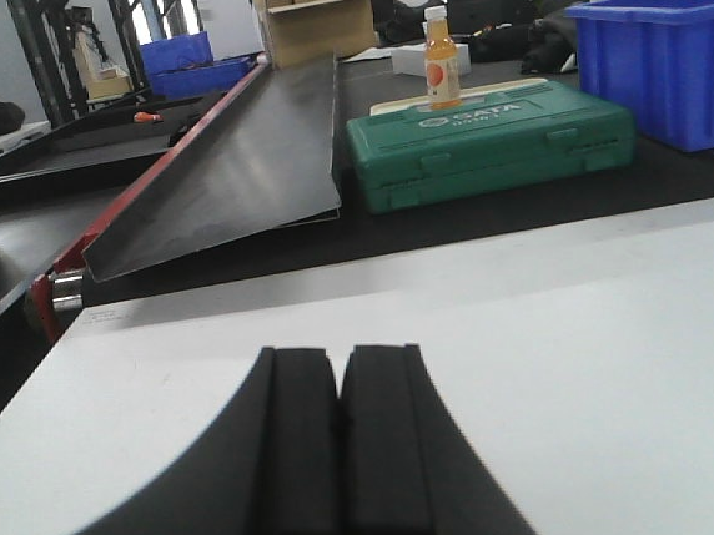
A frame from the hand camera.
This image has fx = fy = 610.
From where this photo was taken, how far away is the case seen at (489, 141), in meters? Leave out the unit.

0.757

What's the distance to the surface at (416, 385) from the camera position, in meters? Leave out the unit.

0.106

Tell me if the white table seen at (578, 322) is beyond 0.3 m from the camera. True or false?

True.

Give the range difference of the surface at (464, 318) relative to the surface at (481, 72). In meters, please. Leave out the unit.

-1.069

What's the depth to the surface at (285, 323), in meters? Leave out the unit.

0.649

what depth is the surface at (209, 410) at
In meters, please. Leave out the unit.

0.533

